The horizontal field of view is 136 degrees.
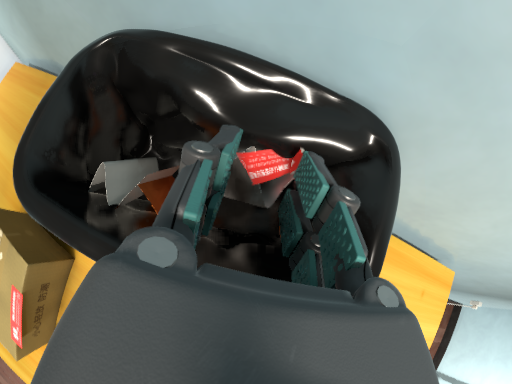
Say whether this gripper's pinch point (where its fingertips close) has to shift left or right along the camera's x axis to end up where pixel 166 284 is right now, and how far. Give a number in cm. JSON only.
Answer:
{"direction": "left", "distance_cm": 1.8}

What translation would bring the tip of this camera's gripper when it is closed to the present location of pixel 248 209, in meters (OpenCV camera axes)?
(-0.013, 0.027, 0.154)

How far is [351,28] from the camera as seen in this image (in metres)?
0.102

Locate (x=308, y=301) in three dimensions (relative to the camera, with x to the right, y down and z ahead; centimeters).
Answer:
(1.1, 2.2, 3.9)

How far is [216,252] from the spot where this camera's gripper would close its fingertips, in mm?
58

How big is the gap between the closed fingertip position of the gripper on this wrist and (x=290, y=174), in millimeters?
47

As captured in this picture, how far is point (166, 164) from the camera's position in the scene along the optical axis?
27.6 centimetres

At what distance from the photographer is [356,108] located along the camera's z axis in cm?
14.7

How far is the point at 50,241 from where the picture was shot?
21.0cm

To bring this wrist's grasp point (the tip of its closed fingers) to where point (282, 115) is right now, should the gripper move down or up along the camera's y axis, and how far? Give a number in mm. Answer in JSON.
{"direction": "up", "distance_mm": 52}

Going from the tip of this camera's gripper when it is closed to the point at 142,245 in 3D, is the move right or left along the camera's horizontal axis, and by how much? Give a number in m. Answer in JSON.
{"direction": "left", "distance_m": 0.025}

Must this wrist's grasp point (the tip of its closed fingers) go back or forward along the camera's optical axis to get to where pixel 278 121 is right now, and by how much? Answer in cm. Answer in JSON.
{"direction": "forward", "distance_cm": 2.1}

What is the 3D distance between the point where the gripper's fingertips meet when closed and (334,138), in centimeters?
6.8

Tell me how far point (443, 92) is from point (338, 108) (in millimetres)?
87

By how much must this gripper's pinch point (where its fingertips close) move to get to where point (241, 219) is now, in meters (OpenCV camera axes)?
(-0.022, 0.039, 0.149)

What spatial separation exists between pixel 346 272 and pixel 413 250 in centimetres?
40.5

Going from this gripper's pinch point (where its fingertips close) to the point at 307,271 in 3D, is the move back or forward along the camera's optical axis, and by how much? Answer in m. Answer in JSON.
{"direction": "back", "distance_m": 0.038}

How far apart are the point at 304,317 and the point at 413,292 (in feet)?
1.502

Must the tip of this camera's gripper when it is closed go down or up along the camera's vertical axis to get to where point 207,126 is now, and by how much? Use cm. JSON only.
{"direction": "up", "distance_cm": 4.9}

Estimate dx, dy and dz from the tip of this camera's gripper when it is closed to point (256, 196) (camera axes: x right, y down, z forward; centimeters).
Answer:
(-0.3, 0.7, 2.9)
